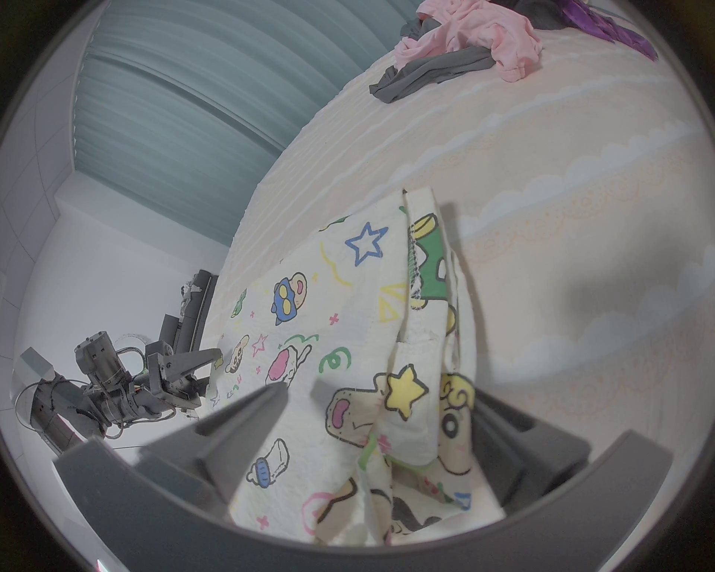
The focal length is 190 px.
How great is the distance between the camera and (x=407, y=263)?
0.296ft

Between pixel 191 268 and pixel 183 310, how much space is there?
514 millimetres

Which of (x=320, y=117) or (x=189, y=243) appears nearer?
(x=320, y=117)

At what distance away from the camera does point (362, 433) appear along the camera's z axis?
68 mm

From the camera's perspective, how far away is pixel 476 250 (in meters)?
0.088

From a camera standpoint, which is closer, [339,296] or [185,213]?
[339,296]

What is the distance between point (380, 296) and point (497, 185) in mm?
95

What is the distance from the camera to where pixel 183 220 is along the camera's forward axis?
1.738m

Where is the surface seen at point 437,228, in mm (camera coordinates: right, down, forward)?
(39, -29, 87)

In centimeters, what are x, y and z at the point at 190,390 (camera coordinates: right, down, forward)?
(-21.1, 13.1, 17.9)

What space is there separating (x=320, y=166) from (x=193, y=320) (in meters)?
2.318

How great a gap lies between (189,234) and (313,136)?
2.327 m

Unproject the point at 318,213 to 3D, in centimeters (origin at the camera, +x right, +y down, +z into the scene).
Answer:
(-4.9, -9.3, 23.2)

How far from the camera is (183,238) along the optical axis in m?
1.786

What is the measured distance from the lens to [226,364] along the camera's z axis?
194 mm

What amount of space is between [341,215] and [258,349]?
0.153m

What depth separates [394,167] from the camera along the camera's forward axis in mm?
158

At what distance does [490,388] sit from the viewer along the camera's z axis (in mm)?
64

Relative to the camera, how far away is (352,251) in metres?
0.115

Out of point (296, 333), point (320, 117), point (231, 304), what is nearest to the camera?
point (296, 333)

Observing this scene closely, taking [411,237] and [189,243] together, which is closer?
[411,237]

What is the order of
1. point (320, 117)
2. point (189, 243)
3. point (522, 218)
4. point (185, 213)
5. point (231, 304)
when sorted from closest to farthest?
point (522, 218)
point (231, 304)
point (320, 117)
point (185, 213)
point (189, 243)

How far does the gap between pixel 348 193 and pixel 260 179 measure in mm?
1741
